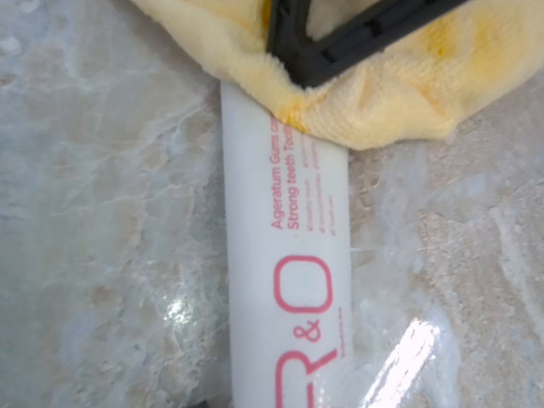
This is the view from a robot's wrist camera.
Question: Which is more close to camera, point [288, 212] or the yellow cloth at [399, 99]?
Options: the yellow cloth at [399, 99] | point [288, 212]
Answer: point [288, 212]

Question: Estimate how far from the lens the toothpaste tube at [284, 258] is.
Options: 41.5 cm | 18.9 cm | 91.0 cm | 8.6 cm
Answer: 8.6 cm

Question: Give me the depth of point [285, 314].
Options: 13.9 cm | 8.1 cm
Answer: 8.1 cm

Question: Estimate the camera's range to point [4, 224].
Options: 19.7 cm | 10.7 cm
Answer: 10.7 cm

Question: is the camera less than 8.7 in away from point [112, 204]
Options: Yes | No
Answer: Yes

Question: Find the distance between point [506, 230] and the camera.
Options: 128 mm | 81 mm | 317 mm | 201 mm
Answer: 128 mm

